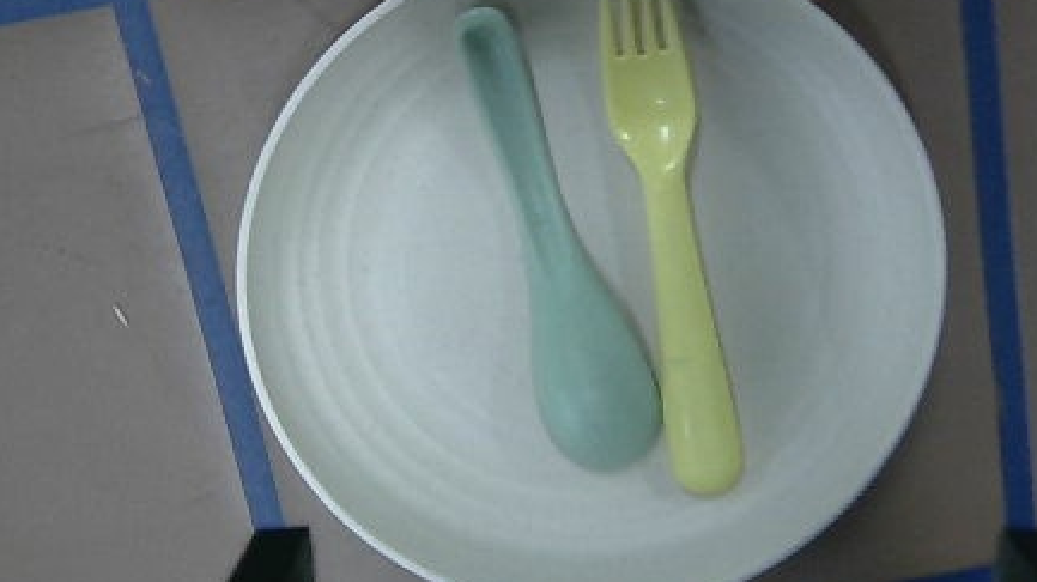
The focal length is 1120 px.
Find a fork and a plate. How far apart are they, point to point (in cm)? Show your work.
Fork: at (645, 73), depth ≈ 31.4 cm
Plate: at (384, 326), depth ≈ 34.6 cm
Gap in the image plane ≈ 10.8 cm
Depth gap = 34.6 - 31.4 = 3.2 cm
Total distance = √(gap in the image plane² + depth gap²) = √(10.8² + 3.2²) = 11.3 cm
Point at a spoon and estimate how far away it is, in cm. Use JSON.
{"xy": [597, 398], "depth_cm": 35.6}
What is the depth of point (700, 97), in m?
0.332
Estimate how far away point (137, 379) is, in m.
0.352
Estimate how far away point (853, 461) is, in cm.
35.9
